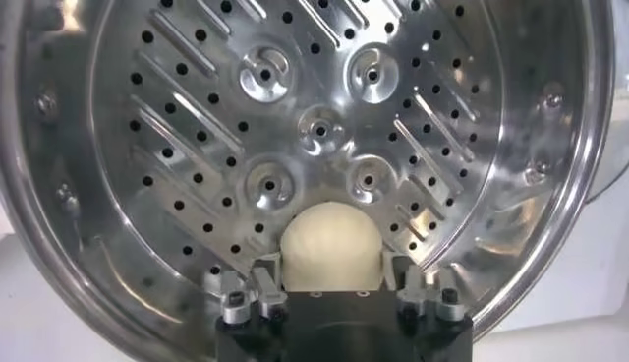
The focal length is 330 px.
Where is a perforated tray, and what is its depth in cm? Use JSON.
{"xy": [147, 148], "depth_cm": 20.7}
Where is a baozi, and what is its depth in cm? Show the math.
Location: (330, 246)
Endpoints: (280, 246), (382, 246)
Apparent size = 382 − 280 = 102 px
Real size ≈ 7.5 cm
Depth = focal length × real size ÷ apparent size = 330 × 7.5 ÷ 102 = 24.3 cm
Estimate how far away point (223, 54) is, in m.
0.20
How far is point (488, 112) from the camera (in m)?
0.24
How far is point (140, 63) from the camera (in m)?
0.19
